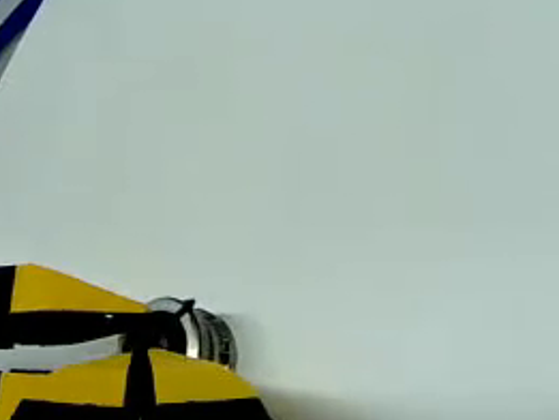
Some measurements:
Estimate the distance from the camera to the spot at pixel (478, 151).
=> About 12.8 cm.
By how much does the camera's distance to the spot at pixel (191, 343) exceed its distance to the spot at pixel (493, 386)?
=> About 3.6 cm.
What's the z-distance of the spot at pixel (136, 288) from the camera?
=> About 19.1 cm.
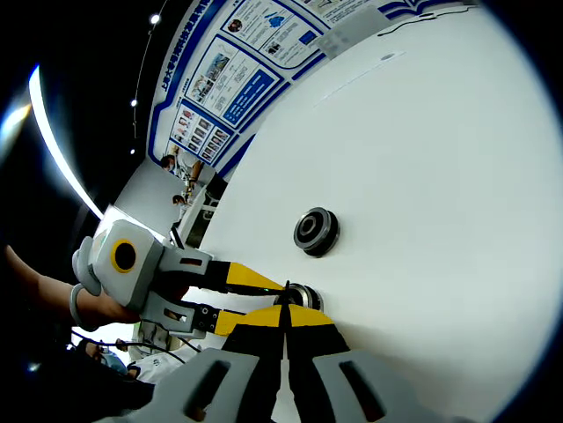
Estimate the distance from the camera to the spot at pixel (158, 171).
=> About 368.4 cm.
By how much does the camera's distance to the spot at pixel (210, 142) exceed its distance to the spot at pixel (327, 81)?
=> About 242.9 cm.
What's the z-distance of the spot at pixel (166, 307) from the camera?
=> About 12.4 cm.
